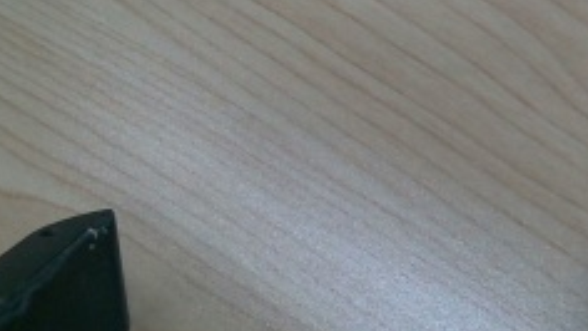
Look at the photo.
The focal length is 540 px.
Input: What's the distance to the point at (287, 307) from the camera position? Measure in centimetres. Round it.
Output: 10 cm.
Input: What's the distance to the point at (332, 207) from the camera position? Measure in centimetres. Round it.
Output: 11 cm.
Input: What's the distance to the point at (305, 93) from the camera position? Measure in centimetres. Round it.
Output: 12 cm.
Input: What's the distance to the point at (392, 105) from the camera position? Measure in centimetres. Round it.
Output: 12 cm.
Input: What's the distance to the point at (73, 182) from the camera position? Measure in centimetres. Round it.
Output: 11 cm.
